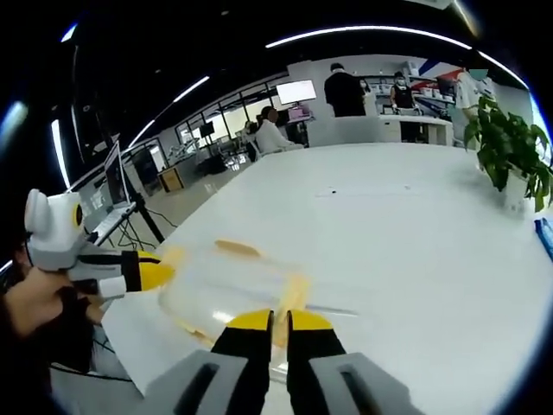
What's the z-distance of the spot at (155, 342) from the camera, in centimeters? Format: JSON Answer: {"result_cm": 20.4}
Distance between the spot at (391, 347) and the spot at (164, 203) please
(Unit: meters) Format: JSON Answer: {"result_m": 4.427}
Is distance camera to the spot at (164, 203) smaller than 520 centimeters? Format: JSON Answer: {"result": true}
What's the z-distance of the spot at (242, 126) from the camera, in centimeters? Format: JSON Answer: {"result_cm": 441.9}
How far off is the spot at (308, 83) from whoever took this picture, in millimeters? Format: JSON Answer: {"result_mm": 2057}
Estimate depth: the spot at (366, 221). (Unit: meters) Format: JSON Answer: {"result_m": 0.333}
